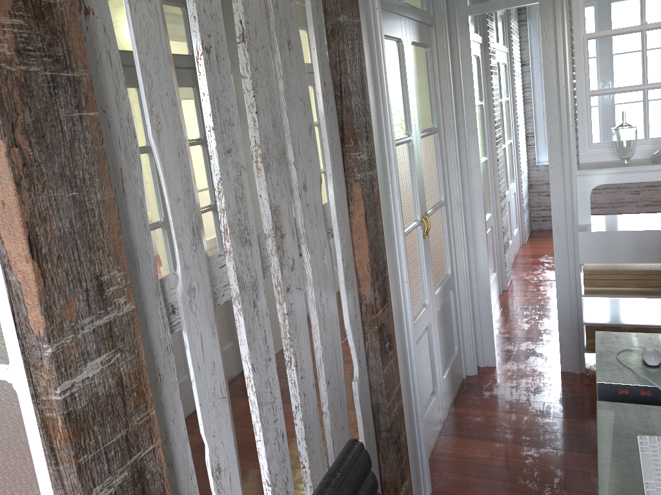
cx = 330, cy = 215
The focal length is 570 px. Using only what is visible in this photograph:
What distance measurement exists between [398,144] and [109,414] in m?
1.86

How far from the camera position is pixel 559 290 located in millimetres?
3338

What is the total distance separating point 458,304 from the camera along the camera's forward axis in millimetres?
3410

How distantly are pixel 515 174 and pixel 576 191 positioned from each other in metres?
2.96

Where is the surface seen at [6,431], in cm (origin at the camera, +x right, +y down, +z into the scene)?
(-80, 54, 142)

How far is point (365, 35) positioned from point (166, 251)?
190cm

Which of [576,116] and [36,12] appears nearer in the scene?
[36,12]

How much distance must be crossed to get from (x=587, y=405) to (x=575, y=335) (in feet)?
1.42

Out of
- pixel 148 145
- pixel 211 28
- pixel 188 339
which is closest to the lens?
pixel 188 339

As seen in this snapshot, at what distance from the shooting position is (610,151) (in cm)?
338

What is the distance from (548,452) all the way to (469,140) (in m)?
1.71

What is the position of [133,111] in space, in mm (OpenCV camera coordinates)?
(-1601, -852, 4655)

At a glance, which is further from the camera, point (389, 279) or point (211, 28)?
point (389, 279)

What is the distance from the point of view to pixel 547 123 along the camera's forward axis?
318 centimetres

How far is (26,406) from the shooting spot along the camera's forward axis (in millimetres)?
1340

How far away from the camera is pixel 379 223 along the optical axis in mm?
2127

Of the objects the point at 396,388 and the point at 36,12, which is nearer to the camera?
the point at 36,12

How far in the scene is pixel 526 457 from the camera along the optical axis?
266cm

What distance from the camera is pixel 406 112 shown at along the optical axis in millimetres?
2693

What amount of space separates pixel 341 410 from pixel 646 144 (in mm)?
2522

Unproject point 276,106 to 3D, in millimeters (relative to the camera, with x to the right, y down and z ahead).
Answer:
(-146, -298, 1552)

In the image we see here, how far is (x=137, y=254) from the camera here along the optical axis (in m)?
1.06

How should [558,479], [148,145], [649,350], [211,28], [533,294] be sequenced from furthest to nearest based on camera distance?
1. [533,294]
2. [148,145]
3. [558,479]
4. [649,350]
5. [211,28]
